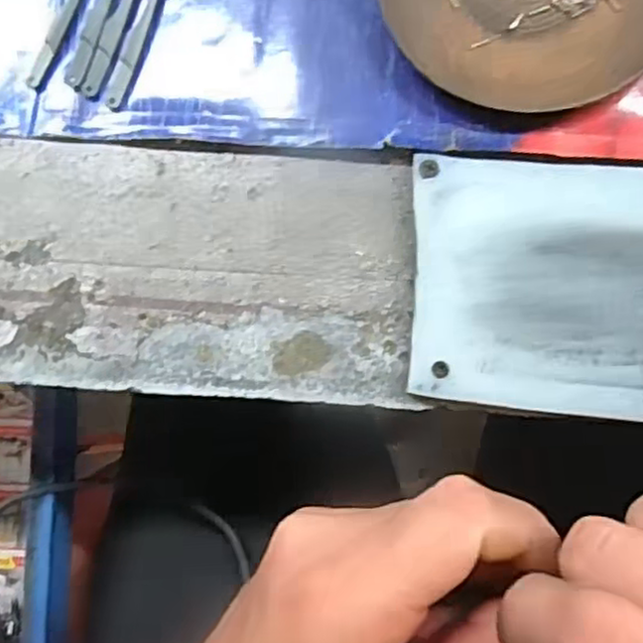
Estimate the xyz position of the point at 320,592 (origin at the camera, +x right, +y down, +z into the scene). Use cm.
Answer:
(0.0, 6.5, 16.7)

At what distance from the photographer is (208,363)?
276 mm

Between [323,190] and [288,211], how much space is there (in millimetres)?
17

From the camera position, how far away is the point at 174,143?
0.923ft

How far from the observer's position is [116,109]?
28.3 cm

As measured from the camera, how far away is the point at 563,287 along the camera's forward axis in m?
0.259

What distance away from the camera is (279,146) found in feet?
0.892

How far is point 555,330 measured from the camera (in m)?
0.259

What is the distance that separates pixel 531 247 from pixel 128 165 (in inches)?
6.49

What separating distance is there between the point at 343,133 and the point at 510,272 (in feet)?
0.275

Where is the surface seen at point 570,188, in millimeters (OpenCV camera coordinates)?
(93, -50, 261)

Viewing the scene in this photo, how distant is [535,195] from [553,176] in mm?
10

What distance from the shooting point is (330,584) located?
16.7 cm

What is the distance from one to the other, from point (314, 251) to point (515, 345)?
85 millimetres

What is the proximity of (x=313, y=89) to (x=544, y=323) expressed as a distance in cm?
12.8

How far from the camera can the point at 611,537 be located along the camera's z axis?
0.524 feet

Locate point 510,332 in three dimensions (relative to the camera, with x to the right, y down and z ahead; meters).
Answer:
(0.070, 0.004, 0.259)

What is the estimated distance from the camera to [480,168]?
0.866 ft
